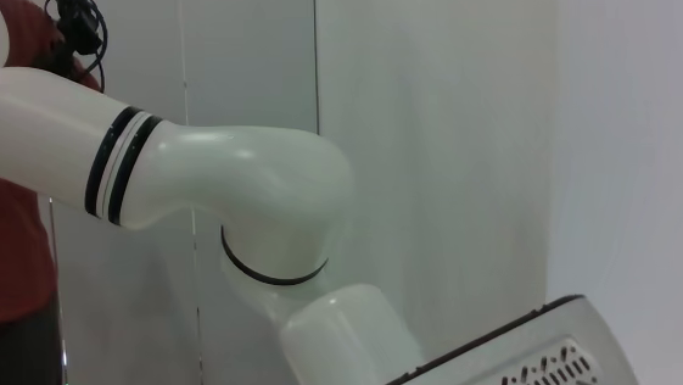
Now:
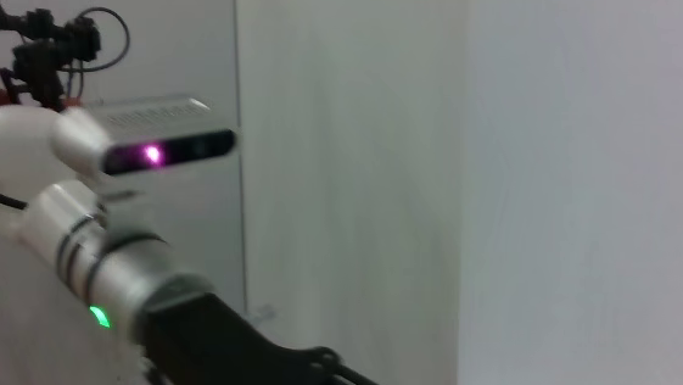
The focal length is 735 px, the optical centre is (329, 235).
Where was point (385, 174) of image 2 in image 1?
[466, 158]
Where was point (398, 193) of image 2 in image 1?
[479, 177]
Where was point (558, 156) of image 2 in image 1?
[653, 141]
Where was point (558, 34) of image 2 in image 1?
[655, 15]
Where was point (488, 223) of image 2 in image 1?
[577, 209]
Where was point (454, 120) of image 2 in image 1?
[540, 103]
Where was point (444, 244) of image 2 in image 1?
[527, 229]
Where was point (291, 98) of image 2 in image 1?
[371, 81]
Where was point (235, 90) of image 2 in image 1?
[314, 74]
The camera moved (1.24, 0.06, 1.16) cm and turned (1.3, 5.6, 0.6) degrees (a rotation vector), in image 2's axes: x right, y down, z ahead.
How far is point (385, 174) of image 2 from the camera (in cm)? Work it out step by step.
In image 1: (466, 158)
Lens distortion: small
Corrected for the turn = (466, 158) rotated by (-1.3, -5.6, -0.6) degrees = (392, 175)
Shift in x = 392 - 385 = 7 px, too small to triangulate
Depth ≈ 125.4 cm
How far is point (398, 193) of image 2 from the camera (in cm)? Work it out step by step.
In image 1: (479, 177)
Lens distortion: small
Corrected for the turn = (479, 177) rotated by (-1.3, -5.6, -0.6) degrees = (405, 193)
Shift in x = 405 - 398 = 7 px, too small to triangulate
Depth ≈ 121.8 cm
